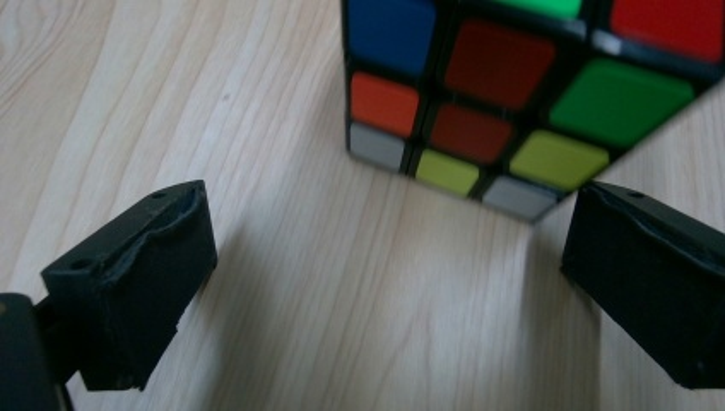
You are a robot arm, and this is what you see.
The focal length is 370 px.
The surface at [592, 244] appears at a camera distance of 0.076 m.
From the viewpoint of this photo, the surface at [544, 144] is 0.072 m away.
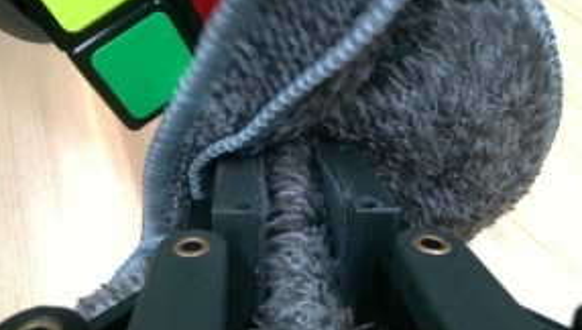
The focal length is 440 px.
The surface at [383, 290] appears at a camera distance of 0.076 m.
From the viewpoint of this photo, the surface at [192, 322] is 0.055 m away.
